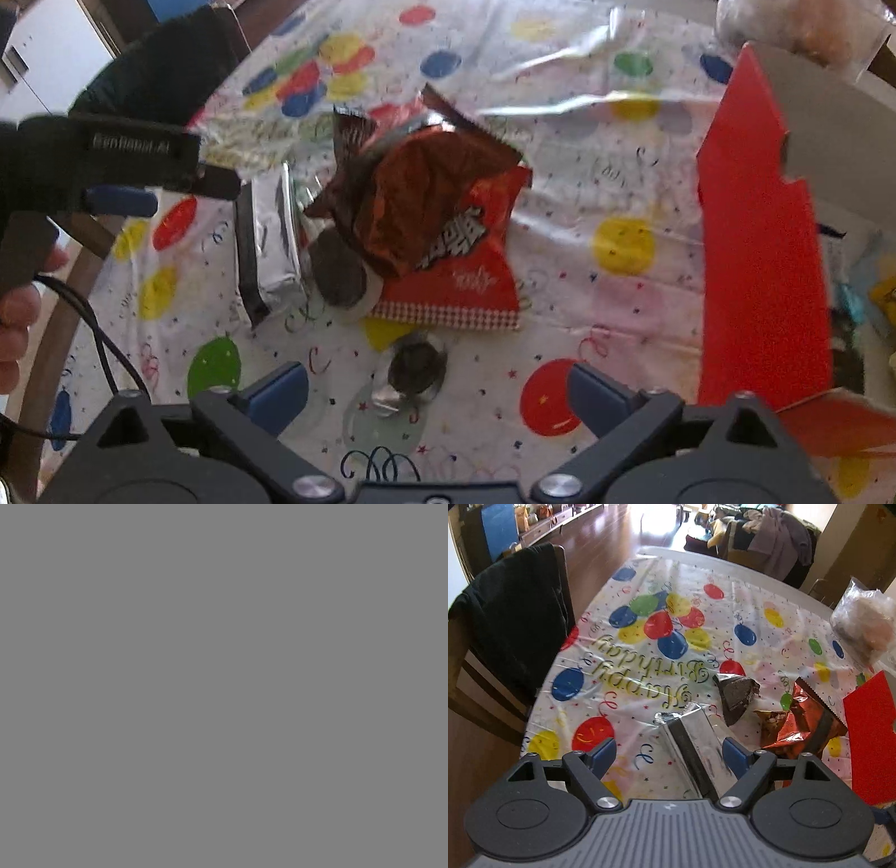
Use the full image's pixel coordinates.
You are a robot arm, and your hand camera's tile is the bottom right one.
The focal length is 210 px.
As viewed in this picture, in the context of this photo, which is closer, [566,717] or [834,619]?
[566,717]

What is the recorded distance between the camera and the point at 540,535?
1.516 meters

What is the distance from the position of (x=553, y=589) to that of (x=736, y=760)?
0.544m

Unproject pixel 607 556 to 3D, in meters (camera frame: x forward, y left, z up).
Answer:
(1.815, 0.662, 1.422)

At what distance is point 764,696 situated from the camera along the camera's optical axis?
263 millimetres

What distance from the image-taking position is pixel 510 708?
43.4 cm

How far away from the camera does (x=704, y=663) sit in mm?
272

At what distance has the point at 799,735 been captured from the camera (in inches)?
6.49

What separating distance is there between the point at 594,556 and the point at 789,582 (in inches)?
77.83

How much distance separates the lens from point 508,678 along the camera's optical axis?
0.395 metres

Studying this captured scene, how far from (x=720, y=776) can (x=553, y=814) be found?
0.162 metres

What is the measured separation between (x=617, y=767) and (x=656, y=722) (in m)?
0.063

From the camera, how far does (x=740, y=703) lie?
0.225 metres

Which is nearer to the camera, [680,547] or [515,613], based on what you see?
[515,613]

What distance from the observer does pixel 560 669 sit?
0.766ft

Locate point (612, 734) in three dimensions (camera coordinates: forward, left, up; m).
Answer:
(0.209, 0.059, -0.045)

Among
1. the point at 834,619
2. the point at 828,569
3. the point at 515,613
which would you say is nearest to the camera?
the point at 515,613

